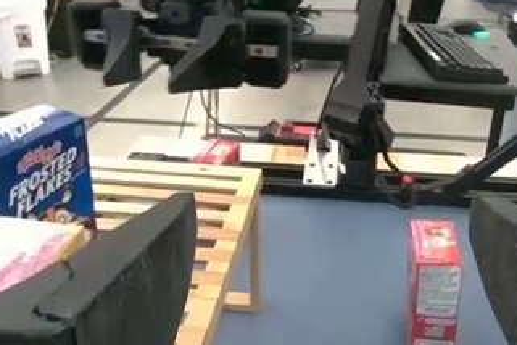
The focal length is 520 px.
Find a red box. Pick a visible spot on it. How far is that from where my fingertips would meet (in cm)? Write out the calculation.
Where the fingertips would meet: pixel (336, 215), depth ~ 11.0 cm
Red box: pixel (435, 258), depth ~ 46.3 cm
Ahead = object depth - fingertip depth = 46.3 - 11.0 = 35.3 cm
Right of the fingertips ~ 12.2 cm
Down from the fingertips ~ 10.0 cm
Distance = sqrt(ahead**2 + right**2 + down**2) = sqrt(35.3**2 + 12.2**2 + 10.0**2) = 38.7 cm
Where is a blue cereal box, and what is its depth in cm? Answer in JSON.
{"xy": [13, 160], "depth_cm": 27.6}
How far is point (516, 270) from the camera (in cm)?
8.8
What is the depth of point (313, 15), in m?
1.321
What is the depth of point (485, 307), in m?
0.578
